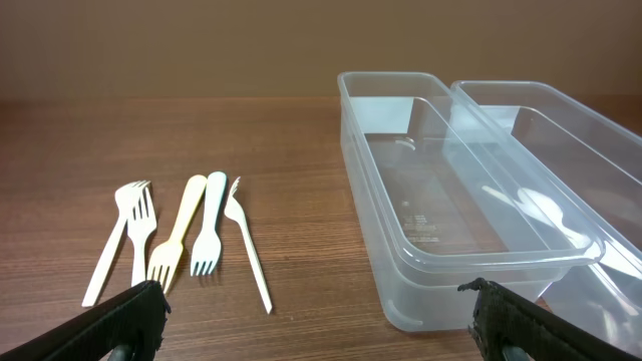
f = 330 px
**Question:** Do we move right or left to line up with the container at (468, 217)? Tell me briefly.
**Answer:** The container at (468, 217)? right.

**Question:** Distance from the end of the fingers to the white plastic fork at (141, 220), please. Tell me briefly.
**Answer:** 30 centimetres in a straight line.

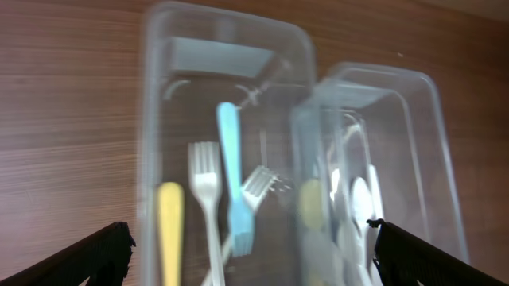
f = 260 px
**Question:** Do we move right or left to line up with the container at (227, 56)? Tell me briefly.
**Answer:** The container at (227, 56)? left.

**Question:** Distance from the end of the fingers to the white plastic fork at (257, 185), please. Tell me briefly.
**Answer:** 19 centimetres in a straight line.

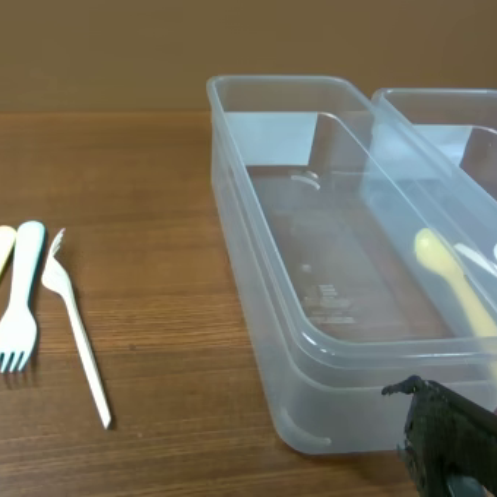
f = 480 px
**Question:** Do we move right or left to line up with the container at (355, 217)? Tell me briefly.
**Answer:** The container at (355, 217)? right.

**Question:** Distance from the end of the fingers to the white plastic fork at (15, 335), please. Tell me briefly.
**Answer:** 23 centimetres in a straight line.

